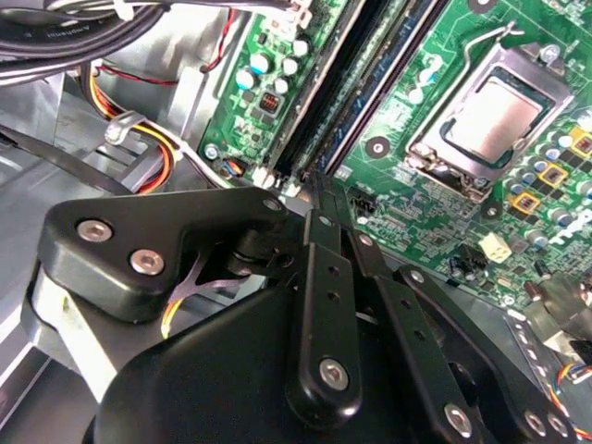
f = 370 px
Camera-wise, the surface at column 74, row 209 or the surface at column 48, row 101, which is closer?
Answer:
Pretty sure it's the surface at column 74, row 209.
What's the length of the vector from the surface at column 349, row 199 to the surface at column 74, row 209?
Answer:
About 14.6 cm, straight-line.
Give the 3D distance separating the surface at column 506, row 56 and the surface at column 410, row 351.
Answer:
It comes to 13.9 cm.
Depth of the surface at column 349, row 199 from the viewer?
Answer:
It's about 20.1 cm away.
Kindly provide the distance between the surface at column 48, row 101 and the surface at column 340, row 108.
Answer:
12.0 cm or so.
The surface at column 506, row 56 and the surface at column 50, row 264: which of them is farther from the lens?
Answer:
The farther one is the surface at column 506, row 56.
Quick one: depth of the surface at column 340, row 108?
Answer:
Around 17.0 cm.
